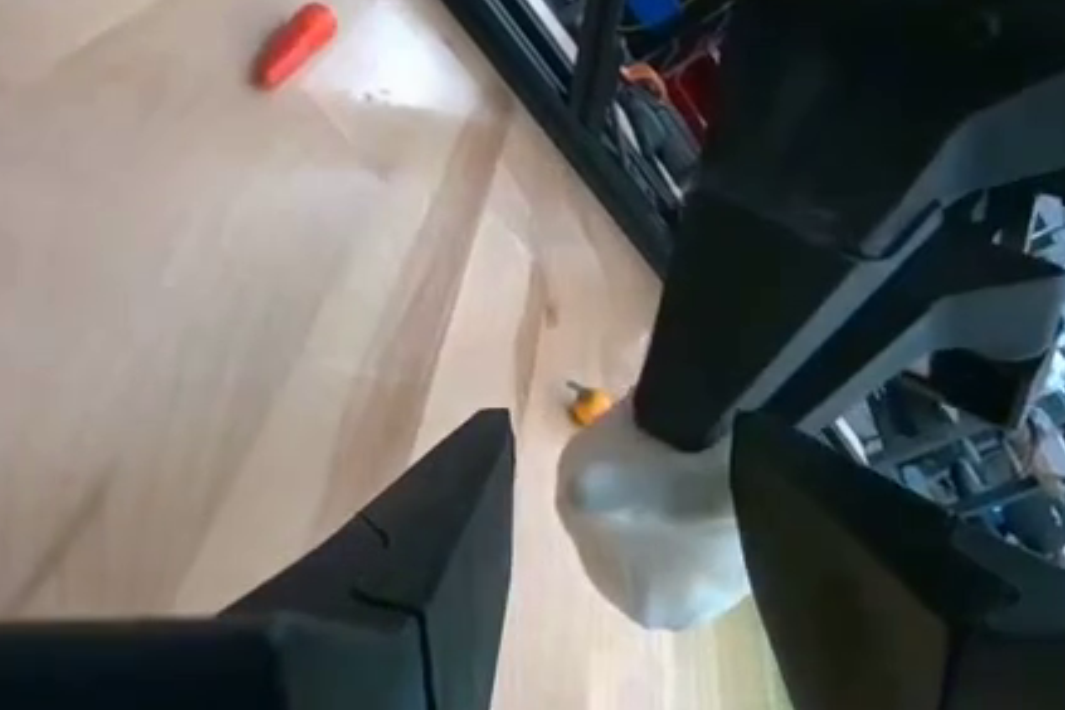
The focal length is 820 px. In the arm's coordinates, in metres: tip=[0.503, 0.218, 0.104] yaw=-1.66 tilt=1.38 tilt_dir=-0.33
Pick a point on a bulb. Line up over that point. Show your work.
Bulb: pixel (663, 545)
Where the gripper would land: (571, 470)
Error right in the image: about 0.015 m
Error up in the image: about -0.006 m
Image right, in the arm's axes = (cos(yaw), sin(yaw)) = (cos(-1.66), sin(-1.66)) = (-0.089, -0.996)
Image up, in the arm's axes = (-sin(yaw), cos(yaw)) = (0.996, -0.089)
Move = error right * image right + error up * image up = 0.015 * (-0.089, -0.996) + (-0.006) * (0.996, -0.089) = (-0.007, -0.014) m
Target = tip + move = (0.503, 0.218) + (-0.007, -0.014) = (0.496, 0.204) m
Length of the move = sqrt((-0.007)^2 + (-0.014)^2) = 0.016 m
Lined up before moving (within 0.02 m)? 0.016 < 0.02, so yes
